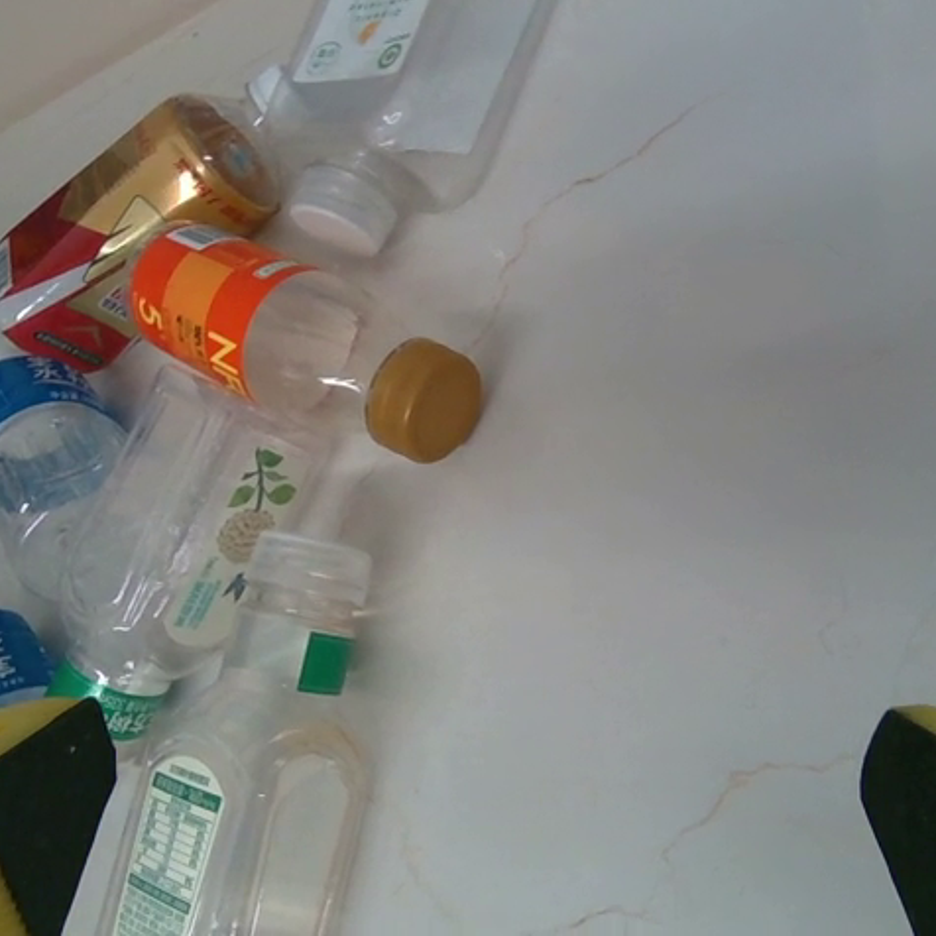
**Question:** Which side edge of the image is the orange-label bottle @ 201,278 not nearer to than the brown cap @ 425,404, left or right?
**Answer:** right

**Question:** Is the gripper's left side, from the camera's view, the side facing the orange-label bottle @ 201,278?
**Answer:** yes

